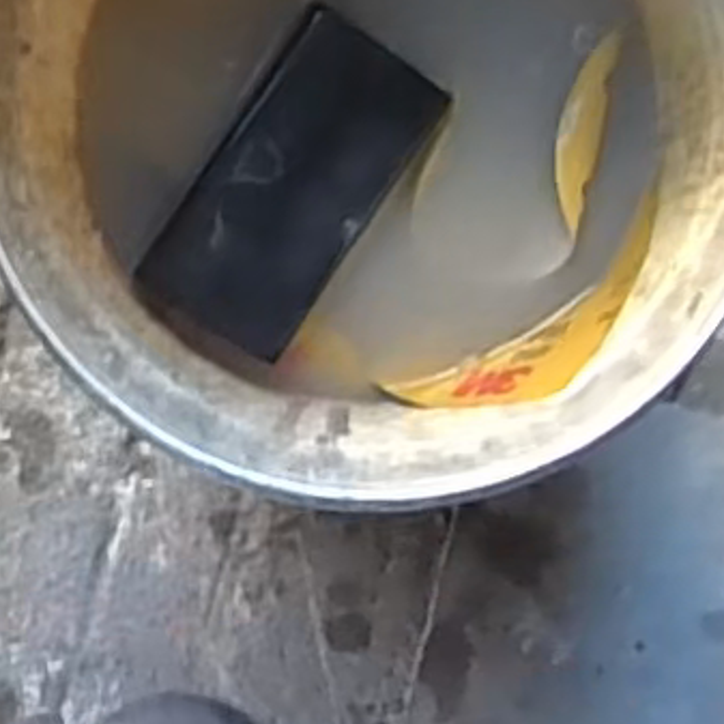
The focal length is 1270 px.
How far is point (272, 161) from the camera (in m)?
0.506
